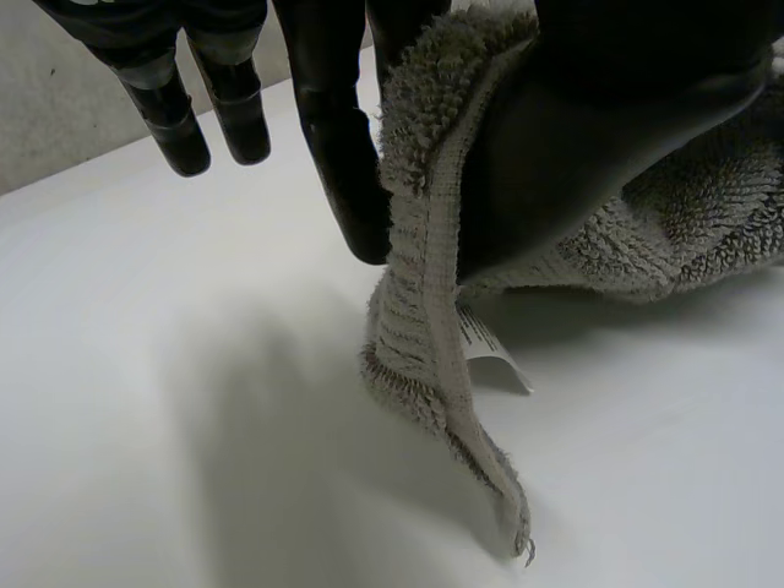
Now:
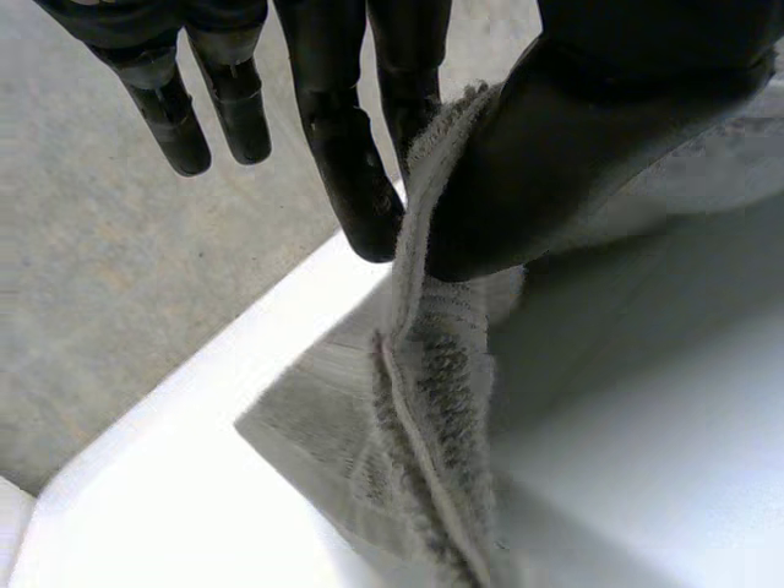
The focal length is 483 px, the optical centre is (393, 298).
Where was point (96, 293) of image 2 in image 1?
out of view
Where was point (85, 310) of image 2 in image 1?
out of view
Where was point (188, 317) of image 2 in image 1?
[21, 141]
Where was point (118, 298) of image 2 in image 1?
out of view
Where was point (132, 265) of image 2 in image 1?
out of view
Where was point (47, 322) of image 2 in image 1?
out of view
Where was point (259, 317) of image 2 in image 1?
[112, 167]
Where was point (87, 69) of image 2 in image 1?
out of view
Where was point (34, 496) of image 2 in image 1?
out of view
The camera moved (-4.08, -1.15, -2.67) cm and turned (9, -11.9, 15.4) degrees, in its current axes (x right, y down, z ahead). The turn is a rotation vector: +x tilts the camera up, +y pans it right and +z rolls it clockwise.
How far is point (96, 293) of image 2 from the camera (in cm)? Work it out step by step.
Match in image 1: out of view, so can't triangulate
Estimated depth ≈ 61.7 cm
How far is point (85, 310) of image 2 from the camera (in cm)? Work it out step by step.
Match in image 1: out of view, so can't triangulate
Estimated depth ≈ 61.5 cm
